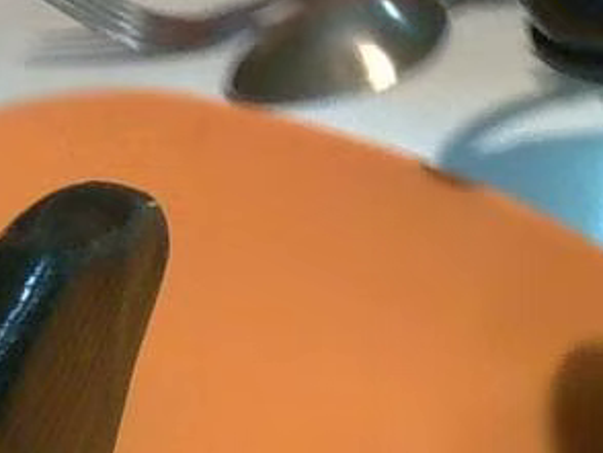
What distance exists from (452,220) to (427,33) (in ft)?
0.308

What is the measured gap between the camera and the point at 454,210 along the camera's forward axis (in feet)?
0.489

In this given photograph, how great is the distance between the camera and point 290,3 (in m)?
0.244

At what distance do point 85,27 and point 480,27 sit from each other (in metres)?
0.130

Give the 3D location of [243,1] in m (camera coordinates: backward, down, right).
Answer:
(-0.270, -0.074, -0.019)

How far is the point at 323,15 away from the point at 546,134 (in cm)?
8.5

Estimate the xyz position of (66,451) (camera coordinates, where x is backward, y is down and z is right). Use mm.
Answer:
(-76, 19, -20)

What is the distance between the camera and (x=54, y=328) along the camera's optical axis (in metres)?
0.072

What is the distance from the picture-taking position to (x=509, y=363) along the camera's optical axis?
0.386 feet

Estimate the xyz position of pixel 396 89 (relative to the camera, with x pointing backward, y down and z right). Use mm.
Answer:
(-206, -35, 24)

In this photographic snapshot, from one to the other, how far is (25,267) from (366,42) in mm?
164

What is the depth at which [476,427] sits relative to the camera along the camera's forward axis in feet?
0.361

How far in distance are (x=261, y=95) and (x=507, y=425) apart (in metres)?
0.128

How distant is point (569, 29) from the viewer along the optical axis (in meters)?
0.125

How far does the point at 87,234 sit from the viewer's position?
0.083 meters

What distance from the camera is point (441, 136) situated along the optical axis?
0.185m

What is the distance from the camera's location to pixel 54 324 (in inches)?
2.82
